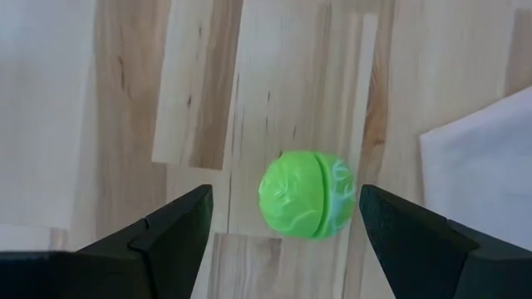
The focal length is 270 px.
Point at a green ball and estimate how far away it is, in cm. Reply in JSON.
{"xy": [307, 183], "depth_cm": 13.7}
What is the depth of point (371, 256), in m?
0.18
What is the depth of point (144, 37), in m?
0.17
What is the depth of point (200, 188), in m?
0.10
